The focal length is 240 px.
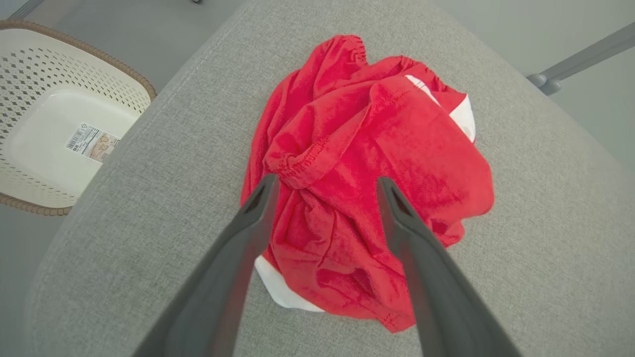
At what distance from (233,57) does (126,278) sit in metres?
0.186

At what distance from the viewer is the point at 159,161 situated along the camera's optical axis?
17.4cm

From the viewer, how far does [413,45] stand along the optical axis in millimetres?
251

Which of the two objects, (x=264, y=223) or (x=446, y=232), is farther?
(x=446, y=232)

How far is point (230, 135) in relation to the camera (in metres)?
0.185

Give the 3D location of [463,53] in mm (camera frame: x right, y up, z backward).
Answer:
(171, 135, -272)

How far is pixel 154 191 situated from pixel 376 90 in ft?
0.552

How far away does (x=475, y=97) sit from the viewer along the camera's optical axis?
0.252 m

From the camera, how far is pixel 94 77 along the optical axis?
414 mm

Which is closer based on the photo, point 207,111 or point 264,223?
point 264,223

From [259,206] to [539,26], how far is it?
26.78 inches

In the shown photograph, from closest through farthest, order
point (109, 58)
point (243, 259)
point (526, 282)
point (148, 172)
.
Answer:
point (243, 259)
point (148, 172)
point (526, 282)
point (109, 58)

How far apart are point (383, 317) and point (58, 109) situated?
65.0 cm

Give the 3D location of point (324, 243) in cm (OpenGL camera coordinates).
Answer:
(0.5, -3.9, -12.8)

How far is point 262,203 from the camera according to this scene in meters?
0.086

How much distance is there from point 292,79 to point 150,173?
0.126 meters

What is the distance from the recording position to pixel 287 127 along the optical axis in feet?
0.517

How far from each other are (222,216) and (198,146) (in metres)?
0.057

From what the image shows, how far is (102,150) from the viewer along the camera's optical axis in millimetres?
455

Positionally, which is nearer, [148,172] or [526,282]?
[148,172]

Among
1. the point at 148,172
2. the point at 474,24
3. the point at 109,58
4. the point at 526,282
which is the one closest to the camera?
the point at 148,172

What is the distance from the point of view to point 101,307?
146mm

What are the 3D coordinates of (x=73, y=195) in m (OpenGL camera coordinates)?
(-0.407, -0.042, -0.391)
